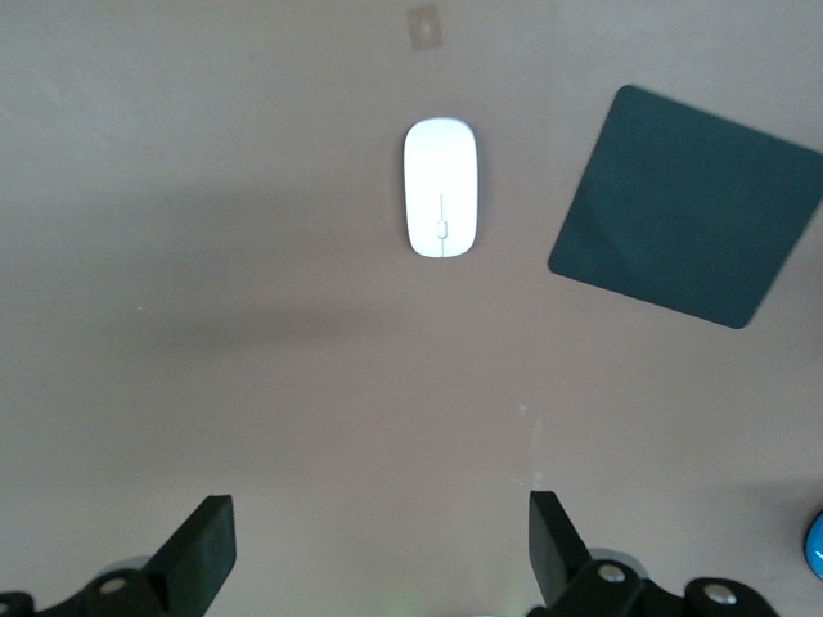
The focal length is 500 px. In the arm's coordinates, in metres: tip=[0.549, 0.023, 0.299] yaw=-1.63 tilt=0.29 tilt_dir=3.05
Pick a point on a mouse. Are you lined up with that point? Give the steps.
Mouse: at (441, 144)
Spot straight below the gripper: (406, 259)
Gap right in the image ≈ 0.030 m
Gap up in the image ≈ 0.097 m
Image right, in the arm's axes = (cos(yaw), sin(yaw)) = (cos(-1.63), sin(-1.63)) = (-0.059, -0.998)
Image up, in the arm's axes = (-sin(yaw), cos(yaw)) = (0.998, -0.059)
Move = gap right × image right + gap up × image up = 0.030 × (-0.059, -0.998) + 0.097 × (0.998, -0.059) = (0.095, -0.036) m
New position = tip + move = (0.549, 0.023) + (0.095, -0.036) = (0.644, -0.013) m
Length of the move = √(0.095² + (-0.036)²) = 0.102 m
Lined up (within 0.02 m)? 0.102 ≥ 0.02, so no
